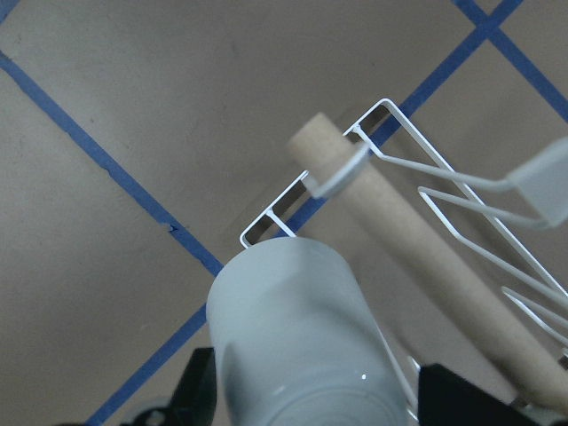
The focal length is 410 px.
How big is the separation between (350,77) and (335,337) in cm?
18.9

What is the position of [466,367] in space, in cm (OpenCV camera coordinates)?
(12.4, 10.7, 28.4)

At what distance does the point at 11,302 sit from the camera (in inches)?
11.39

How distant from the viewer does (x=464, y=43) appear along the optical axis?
10.52 inches

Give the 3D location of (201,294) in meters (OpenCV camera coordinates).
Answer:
(-0.059, 0.056, 0.285)

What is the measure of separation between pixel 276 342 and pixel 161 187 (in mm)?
174

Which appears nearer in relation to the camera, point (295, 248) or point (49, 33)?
point (295, 248)

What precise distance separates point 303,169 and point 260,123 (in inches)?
1.64

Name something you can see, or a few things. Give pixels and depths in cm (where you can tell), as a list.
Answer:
- white wire rack (542, 177)
- IKEA cup (292, 311): 14.7 cm

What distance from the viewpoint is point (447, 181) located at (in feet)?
0.894

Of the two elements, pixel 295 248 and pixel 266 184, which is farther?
pixel 266 184

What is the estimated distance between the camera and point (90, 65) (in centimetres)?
27.4

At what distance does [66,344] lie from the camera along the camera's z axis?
0.291m

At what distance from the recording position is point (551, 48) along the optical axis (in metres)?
0.265

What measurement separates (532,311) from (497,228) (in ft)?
0.204

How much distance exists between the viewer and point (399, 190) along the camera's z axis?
0.902 ft

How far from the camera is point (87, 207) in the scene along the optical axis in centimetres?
28.2

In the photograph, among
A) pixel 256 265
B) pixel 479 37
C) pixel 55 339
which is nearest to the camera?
pixel 256 265
